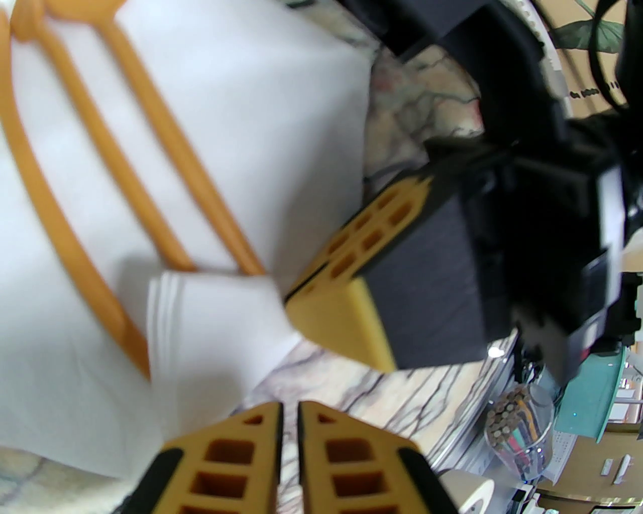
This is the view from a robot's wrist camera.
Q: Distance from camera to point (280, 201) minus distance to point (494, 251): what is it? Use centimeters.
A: Point (280, 201) is 3.8 cm farther back.
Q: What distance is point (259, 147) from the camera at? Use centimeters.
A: The camera is 11.8 cm from point (259, 147).
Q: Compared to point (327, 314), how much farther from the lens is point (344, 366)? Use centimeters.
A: by 3.9 cm
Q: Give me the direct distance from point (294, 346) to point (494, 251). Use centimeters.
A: Best guess: 7.8 cm.
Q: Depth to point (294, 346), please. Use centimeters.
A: Somewhere near 12.3 cm.
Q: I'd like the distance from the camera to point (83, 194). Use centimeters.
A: Its depth is about 8.4 cm.
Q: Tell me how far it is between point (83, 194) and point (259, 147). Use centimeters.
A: Best guess: 6.4 cm.
